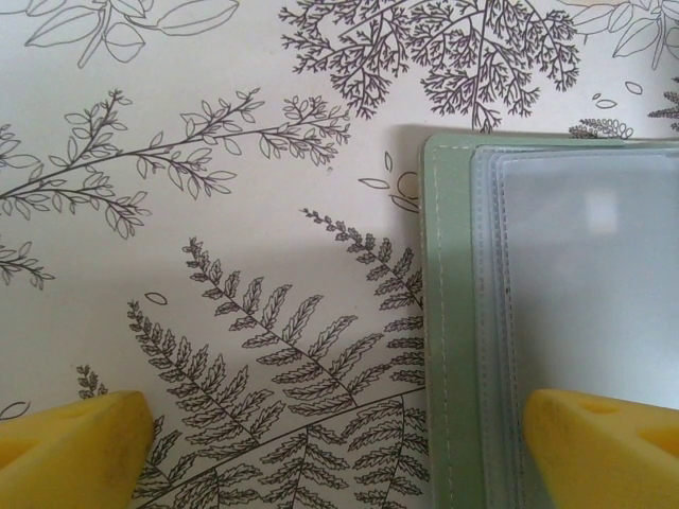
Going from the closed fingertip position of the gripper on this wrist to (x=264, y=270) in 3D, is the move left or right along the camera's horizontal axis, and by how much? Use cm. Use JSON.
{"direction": "left", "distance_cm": 2.1}

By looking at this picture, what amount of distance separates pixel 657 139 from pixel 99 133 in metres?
0.148

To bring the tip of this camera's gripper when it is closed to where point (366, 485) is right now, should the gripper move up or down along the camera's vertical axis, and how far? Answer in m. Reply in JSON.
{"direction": "down", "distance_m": 0.022}

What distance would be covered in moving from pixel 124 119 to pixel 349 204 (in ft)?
0.190

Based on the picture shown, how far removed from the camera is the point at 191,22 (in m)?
0.102

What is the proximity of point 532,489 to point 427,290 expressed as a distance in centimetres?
5.4

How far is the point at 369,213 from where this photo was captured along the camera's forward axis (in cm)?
10.4

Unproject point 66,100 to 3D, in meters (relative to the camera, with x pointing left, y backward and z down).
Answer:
(0.066, -0.097, -0.037)

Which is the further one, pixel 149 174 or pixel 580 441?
pixel 149 174

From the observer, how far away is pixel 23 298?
0.093 m

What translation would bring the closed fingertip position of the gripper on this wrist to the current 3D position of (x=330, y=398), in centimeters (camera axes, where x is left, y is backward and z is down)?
(0.5, -0.7, 0.0)

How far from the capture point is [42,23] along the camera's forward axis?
9.7 cm

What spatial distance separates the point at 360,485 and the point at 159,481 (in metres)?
0.047

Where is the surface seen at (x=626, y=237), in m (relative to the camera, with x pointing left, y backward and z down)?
(-0.073, -0.106, -0.005)

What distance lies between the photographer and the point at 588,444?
0.076 meters

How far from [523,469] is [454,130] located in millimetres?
86

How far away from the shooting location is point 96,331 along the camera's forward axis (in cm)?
9.5

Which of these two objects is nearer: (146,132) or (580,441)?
(580,441)

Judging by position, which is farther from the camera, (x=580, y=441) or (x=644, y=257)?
(x=644, y=257)

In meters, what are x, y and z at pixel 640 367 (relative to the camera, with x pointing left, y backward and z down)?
(-0.076, -0.105, 0.029)

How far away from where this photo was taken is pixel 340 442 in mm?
100

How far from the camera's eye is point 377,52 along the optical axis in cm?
10.7

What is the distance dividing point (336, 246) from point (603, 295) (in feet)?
0.226

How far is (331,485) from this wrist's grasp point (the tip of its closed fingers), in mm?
22

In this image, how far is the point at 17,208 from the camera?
0.309ft
